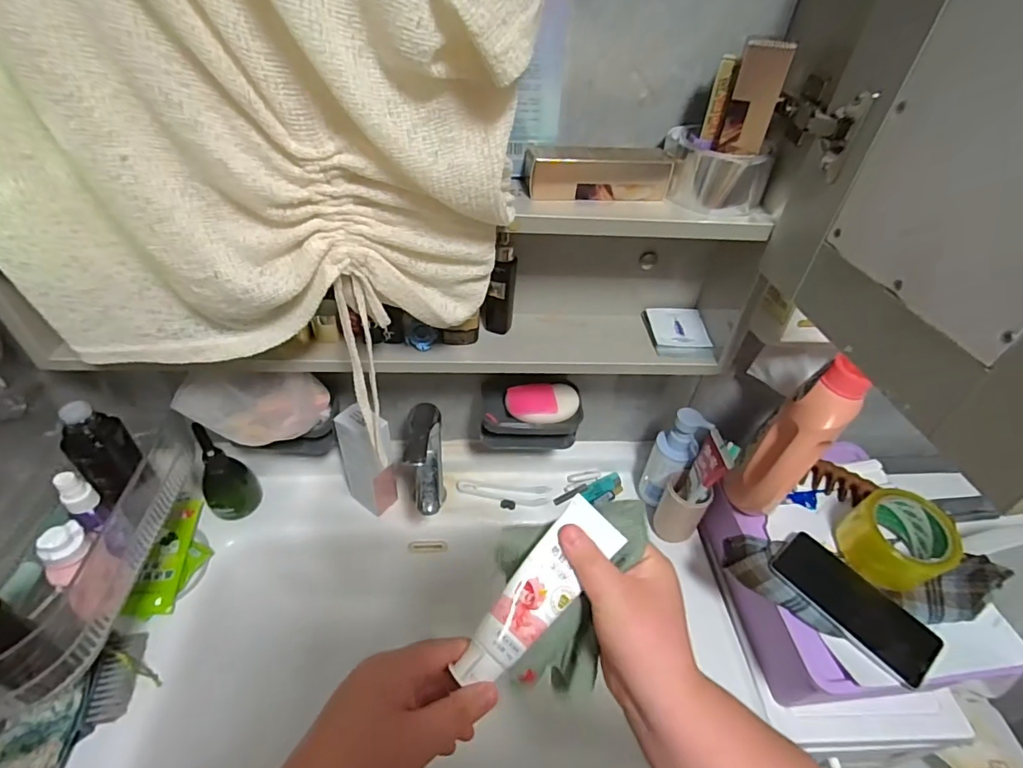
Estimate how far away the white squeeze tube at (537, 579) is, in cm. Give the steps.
Edge pixels: (602, 516), (457, 683)
Real size ≈ 13.8 cm
Size in pixels = √((602 - 457)² + (683 - 516)²) = 221 px
Focal length ≈ 500 px
Depth = focal length · real size / size in pixels = 500 · 13.8 / 221 = 31.2 cm
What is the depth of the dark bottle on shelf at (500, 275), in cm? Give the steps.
Edge pixels: (506, 228), (494, 333)
Real size ≈ 11.3 cm
Size in pixels = √((506 - 494)² + (333 - 228)²) = 106 px
Depth = focal length · real size / size in pixels = 500 · 11.3 / 106 = 53.3 cm
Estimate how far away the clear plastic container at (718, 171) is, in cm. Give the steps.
Edge pixels: (663, 146), (769, 177)
Real size ≈ 10.3 cm
Size in pixels = √((769 - 663)² + (177 - 146)²) = 110 px
Depth = focal length · real size / size in pixels = 500 · 10.3 / 110 = 46.8 cm
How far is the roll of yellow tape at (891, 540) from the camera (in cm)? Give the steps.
Edge pixels: (864, 498), (941, 575)
Real size ≈ 12.7 cm
Size in pixels = √((941 - 864)² + (575 - 498)²) = 109 px
Depth = focal length · real size / size in pixels = 500 · 12.7 / 109 = 58.3 cm
